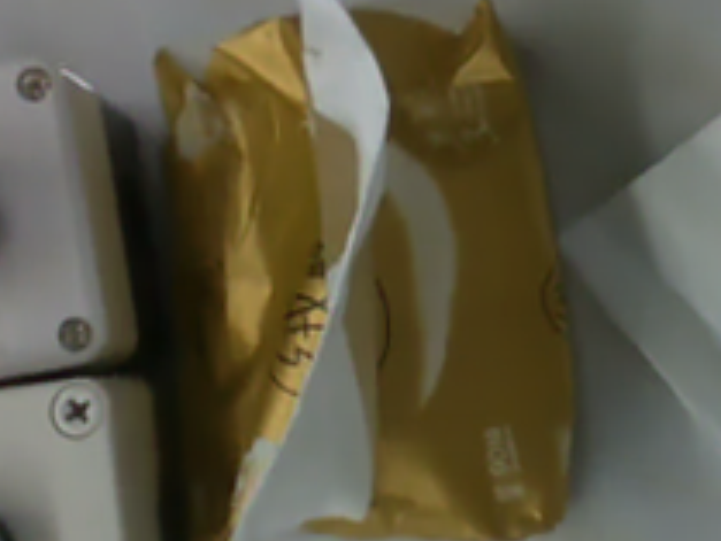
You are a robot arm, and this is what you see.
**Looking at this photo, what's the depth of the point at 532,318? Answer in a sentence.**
Seen from the camera, the point at 532,318 lies at a depth of 0.368 m.

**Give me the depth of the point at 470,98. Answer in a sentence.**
Looking through the camera, the point at 470,98 is about 0.369 m away.

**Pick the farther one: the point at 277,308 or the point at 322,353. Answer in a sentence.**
When the point at 277,308 and the point at 322,353 are compared by camera distance, the farther is the point at 277,308.

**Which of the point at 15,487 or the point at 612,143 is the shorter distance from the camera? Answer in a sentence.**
From the camera's viewpoint, the closer of the point at 15,487 and the point at 612,143 is the point at 15,487.

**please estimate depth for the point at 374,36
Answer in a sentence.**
The range from the camera to the point at 374,36 is 0.367 m.

